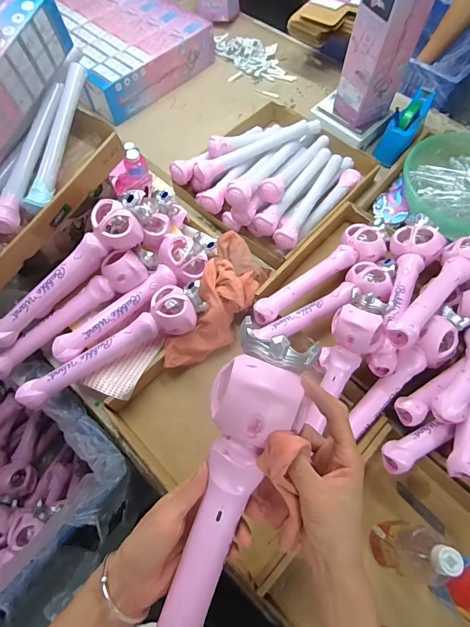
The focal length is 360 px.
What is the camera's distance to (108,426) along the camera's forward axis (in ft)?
2.254

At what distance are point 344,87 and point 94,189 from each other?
0.653m

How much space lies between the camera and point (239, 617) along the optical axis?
1.923 feet

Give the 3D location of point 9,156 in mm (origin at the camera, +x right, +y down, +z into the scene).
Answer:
(-406, -283, 650)

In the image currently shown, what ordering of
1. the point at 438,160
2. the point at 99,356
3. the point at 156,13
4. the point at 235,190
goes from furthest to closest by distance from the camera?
the point at 156,13
the point at 438,160
the point at 235,190
the point at 99,356

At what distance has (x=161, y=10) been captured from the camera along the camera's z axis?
3.574 ft

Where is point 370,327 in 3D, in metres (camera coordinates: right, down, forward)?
(0.216, 0.022, 0.580)

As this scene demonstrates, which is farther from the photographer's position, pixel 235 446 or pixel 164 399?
pixel 164 399

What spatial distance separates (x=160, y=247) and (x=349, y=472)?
1.858 feet

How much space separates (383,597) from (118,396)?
1.810ft

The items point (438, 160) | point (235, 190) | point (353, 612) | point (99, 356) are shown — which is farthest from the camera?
point (438, 160)

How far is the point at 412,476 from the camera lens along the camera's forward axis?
649 millimetres

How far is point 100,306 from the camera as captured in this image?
0.718m

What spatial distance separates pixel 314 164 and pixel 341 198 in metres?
0.108

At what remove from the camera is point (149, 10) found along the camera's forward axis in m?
1.101

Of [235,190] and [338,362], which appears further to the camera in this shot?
[235,190]

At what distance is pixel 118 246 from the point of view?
2.233 feet

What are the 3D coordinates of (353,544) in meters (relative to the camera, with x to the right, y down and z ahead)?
(0.093, 0.182, 0.289)

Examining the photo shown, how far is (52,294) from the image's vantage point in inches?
25.99

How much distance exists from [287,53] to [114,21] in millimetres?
543

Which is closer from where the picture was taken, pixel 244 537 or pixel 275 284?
pixel 244 537

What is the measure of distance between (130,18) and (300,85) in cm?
55.1

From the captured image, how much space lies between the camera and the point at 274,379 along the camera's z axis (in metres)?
0.302
